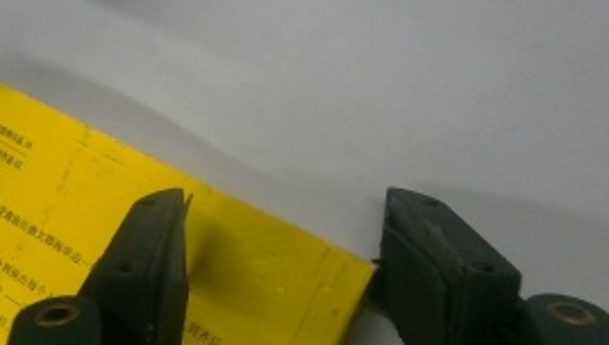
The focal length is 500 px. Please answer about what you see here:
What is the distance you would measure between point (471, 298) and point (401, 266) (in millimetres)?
18

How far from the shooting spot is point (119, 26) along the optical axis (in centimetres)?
15.1

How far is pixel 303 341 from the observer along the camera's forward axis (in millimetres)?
107

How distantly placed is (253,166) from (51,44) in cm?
8.9

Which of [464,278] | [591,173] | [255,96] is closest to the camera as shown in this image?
[464,278]

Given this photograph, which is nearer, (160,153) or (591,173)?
(591,173)

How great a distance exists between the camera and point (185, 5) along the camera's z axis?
0.477ft

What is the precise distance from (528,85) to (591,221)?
31 mm

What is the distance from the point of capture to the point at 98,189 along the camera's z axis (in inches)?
4.71

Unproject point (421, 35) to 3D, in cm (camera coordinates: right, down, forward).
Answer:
(2.7, -3.2, 12.2)

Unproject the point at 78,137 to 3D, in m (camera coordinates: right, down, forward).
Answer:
(-0.061, -0.010, 0.128)

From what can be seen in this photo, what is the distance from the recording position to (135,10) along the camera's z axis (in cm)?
15.1

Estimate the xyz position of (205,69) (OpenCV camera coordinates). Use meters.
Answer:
(-0.028, -0.029, 0.137)

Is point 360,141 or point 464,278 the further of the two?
point 360,141

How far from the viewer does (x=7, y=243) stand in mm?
131

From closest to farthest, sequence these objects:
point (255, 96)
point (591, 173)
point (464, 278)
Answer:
point (464, 278), point (591, 173), point (255, 96)

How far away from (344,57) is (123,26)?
7.2 cm

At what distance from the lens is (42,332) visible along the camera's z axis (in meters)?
0.06

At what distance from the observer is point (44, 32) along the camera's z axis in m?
0.16

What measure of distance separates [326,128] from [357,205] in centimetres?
2.1

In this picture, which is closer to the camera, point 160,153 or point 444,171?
point 444,171

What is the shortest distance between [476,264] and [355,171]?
0.05m

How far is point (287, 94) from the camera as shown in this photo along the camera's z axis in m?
0.13
